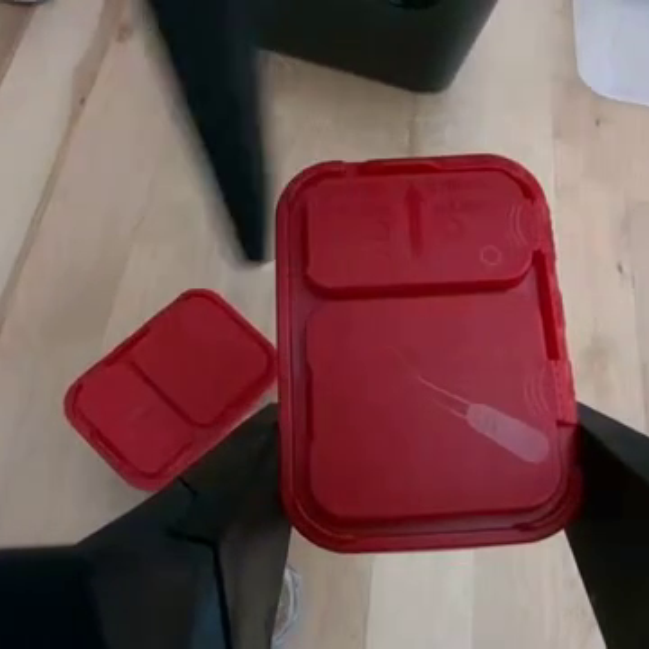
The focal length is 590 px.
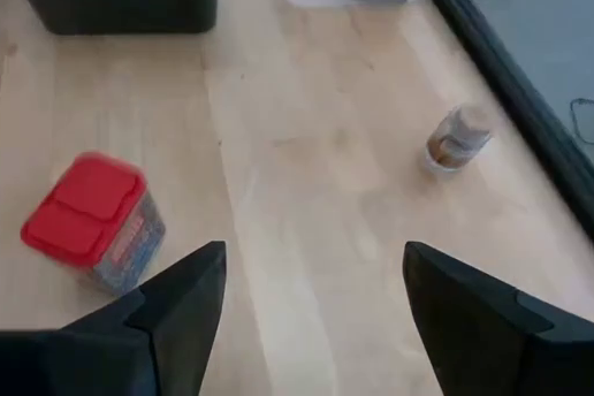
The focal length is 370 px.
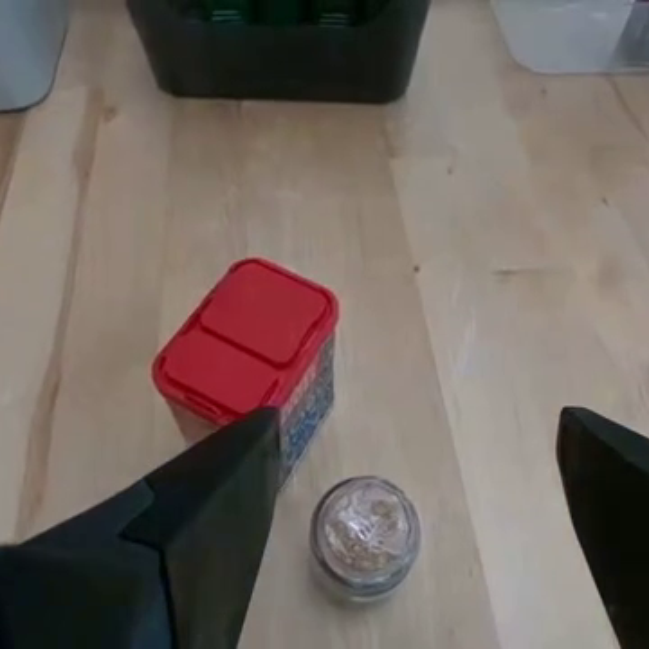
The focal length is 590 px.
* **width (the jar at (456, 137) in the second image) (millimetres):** 41
